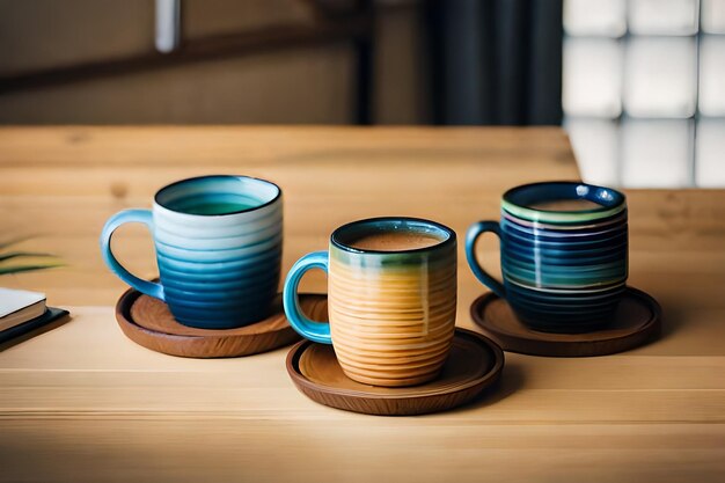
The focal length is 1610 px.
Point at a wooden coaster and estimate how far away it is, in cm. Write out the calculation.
Position in the image: (398, 401)
Endpoints: (294, 382), (498, 375)
Apparent size = √((498 - 294)² + (382 - 375)²) = 204 px
Actual size ≈ 13.1 cm
Depth = focal length · actual size / apparent size = 1610 · 13.1 / 204 = 103.4 cm
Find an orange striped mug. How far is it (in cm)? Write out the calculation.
Position in the image: (385, 299)
Endpoints: (382, 385), (387, 218)
Apparent size = √((387 - 382)² + (385 - 218)²) = 167 px
Actual size ≈ 10.5 cm
Depth = focal length · actual size / apparent size = 1610 · 10.5 / 167 = 101.2 cm
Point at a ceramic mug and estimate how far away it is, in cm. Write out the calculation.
Position in the image: (210, 248)
Endpoints: (101, 243), (279, 253)
Apparent size = √((279 - 101)² + (253 - 243)²) = 178 px
Actual size ≈ 12.5 cm
Depth = focal length · actual size / apparent size = 1610 · 12.5 / 178 = 113.1 cm
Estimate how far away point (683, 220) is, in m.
1.433
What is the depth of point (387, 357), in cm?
101.4
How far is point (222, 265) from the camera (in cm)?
110.7
